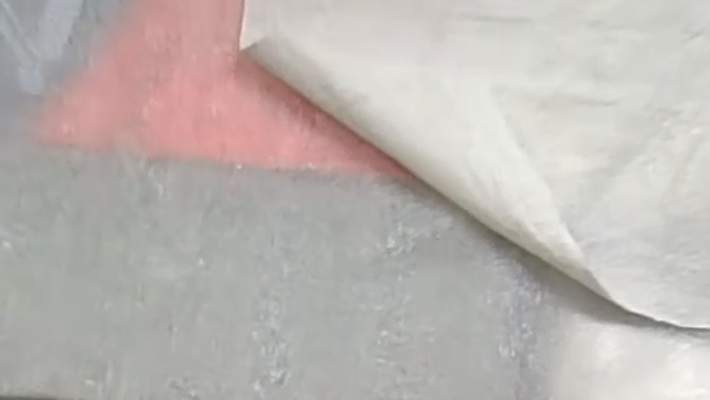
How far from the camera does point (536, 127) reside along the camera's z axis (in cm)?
26.3

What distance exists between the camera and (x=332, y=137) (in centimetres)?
26.7

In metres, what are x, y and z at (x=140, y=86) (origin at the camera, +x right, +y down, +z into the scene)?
(-0.070, -0.037, 0.270)

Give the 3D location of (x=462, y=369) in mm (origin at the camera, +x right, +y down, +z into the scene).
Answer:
(34, 53, 241)

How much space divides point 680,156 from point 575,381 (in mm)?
88

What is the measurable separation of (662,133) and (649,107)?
0.010 m

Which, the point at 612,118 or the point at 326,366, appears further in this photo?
the point at 612,118

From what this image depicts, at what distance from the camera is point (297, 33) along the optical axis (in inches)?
10.10

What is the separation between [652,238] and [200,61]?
16.6 cm

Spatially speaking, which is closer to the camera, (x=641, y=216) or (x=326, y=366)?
(x=326, y=366)

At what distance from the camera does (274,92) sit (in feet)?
0.883

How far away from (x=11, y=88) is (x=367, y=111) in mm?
119

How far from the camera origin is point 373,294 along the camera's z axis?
247 mm

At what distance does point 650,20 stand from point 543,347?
0.122 metres

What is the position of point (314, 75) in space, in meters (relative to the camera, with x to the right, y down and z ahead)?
(-0.012, -0.039, 0.251)

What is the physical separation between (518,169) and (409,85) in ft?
0.146

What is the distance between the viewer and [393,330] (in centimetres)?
24.2

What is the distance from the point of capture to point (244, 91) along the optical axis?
0.269 m

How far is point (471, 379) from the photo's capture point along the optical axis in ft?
0.789

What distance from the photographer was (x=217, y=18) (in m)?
0.274

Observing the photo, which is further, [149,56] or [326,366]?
[149,56]
